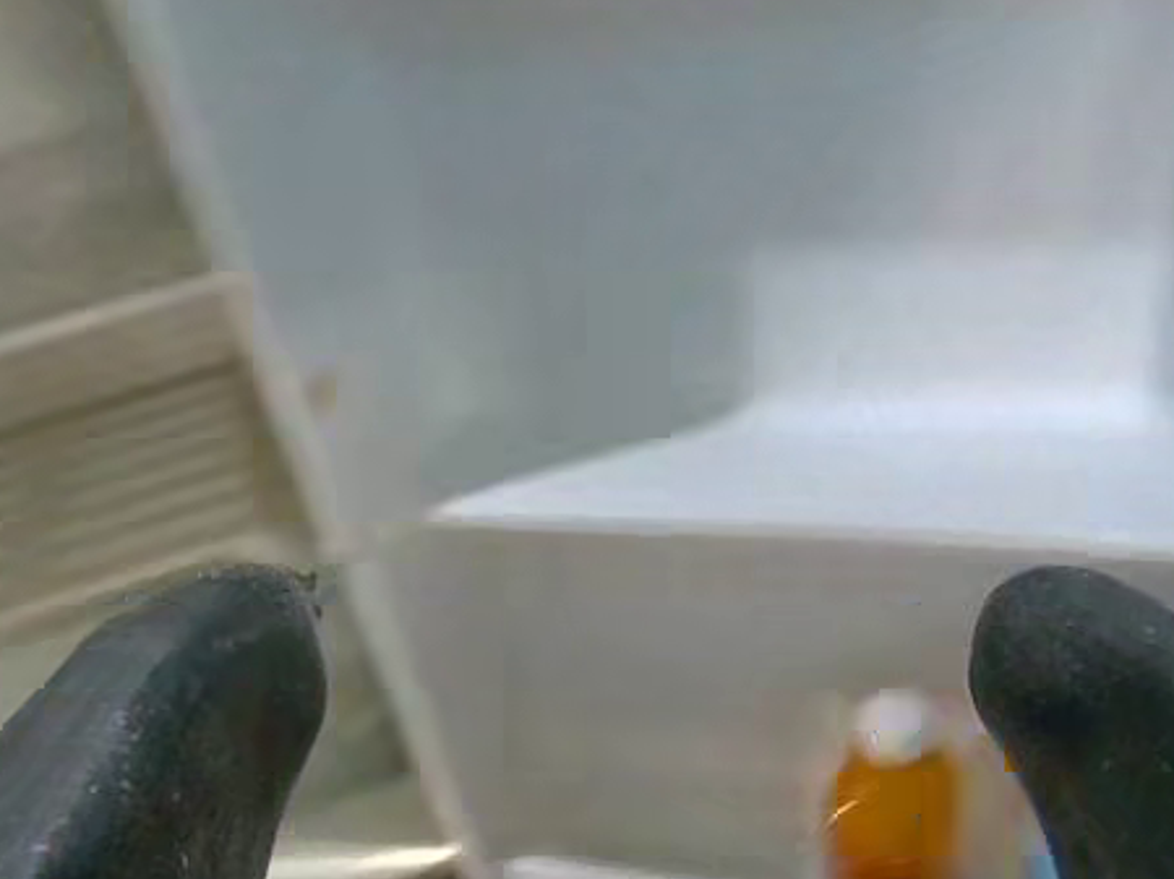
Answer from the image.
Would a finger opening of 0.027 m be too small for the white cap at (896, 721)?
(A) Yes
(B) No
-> (A)
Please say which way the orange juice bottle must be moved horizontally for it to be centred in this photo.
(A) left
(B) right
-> (A)
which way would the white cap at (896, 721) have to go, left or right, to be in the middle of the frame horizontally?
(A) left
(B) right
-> (A)
